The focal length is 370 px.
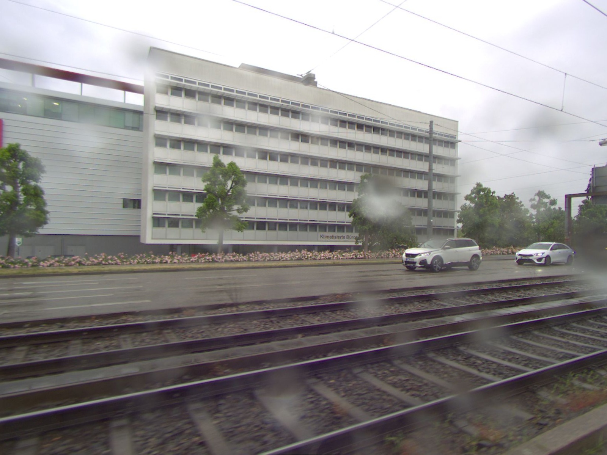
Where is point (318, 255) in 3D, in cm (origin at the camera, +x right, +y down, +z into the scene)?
(112, 197, 2753)

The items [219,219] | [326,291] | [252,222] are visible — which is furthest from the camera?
[252,222]

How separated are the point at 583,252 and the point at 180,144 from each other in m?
45.7

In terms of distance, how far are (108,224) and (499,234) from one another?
62754 mm

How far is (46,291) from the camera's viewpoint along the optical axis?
10113 mm

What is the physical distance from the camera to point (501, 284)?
1155 centimetres

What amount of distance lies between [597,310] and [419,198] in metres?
66.4

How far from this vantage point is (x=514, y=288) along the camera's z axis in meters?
11.2

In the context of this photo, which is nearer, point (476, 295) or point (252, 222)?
point (476, 295)

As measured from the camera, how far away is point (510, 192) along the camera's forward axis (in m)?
60.1

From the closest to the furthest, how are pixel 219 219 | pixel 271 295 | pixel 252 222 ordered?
pixel 271 295 → pixel 219 219 → pixel 252 222

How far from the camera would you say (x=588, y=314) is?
7565 mm

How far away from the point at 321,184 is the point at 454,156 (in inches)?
1297

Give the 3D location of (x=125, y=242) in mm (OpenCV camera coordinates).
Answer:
(-29902, 2376, 62787)

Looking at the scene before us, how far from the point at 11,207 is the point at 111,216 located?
43793 millimetres

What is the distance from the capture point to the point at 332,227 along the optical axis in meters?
62.4

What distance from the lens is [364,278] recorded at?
43.1 feet

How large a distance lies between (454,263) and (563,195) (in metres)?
26.4

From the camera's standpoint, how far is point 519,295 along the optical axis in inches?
370

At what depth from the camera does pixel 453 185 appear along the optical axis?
76.7 metres

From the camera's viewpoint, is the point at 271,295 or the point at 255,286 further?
the point at 255,286

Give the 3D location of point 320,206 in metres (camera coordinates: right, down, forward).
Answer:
(2.81, -3.40, 61.17)

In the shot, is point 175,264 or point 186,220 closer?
point 175,264
